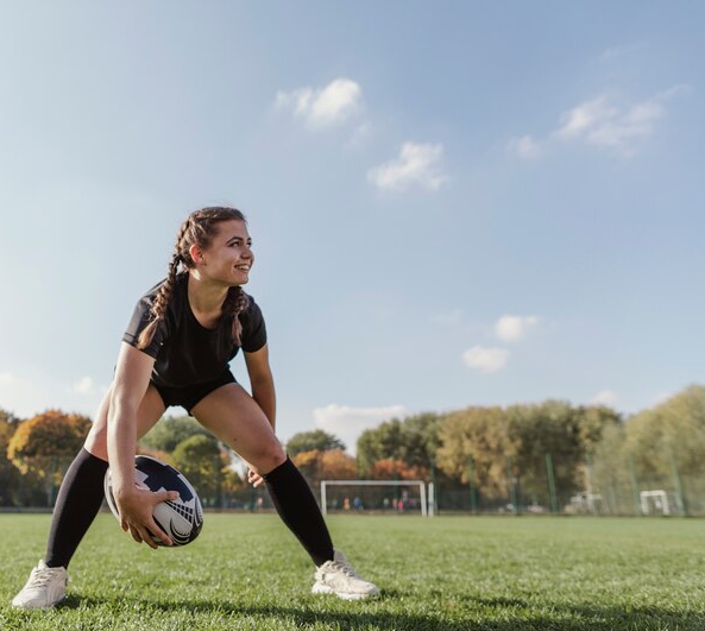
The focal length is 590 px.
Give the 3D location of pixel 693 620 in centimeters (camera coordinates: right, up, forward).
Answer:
(178, -159, 311)

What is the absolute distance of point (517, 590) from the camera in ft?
14.2

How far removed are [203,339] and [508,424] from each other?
203 feet

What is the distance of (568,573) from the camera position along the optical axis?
5.43m

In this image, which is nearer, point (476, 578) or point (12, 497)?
point (476, 578)

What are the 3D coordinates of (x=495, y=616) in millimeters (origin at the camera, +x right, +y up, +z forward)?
(777, -1640, 3241)

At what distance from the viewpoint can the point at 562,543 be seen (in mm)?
9687

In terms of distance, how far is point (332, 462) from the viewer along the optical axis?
59322mm

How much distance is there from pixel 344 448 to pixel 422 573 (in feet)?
247

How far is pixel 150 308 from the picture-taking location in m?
3.06

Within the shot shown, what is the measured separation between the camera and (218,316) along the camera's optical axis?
341cm

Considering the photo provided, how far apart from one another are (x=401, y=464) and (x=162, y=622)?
218 ft

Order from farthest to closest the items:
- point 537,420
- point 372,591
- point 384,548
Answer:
point 537,420 → point 384,548 → point 372,591

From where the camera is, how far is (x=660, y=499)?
1392 inches

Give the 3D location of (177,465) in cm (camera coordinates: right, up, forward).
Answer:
(-1208, -1035, 4085)

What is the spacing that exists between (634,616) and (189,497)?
2492 millimetres

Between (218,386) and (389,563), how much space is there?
3.47 m

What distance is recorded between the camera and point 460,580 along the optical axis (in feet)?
15.8

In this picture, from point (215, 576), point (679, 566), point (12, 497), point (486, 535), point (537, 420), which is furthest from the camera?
point (537, 420)

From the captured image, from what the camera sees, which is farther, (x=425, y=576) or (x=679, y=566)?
(x=679, y=566)

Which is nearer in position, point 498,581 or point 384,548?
point 498,581

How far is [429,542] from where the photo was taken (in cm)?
960

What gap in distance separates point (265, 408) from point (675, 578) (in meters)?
3.86
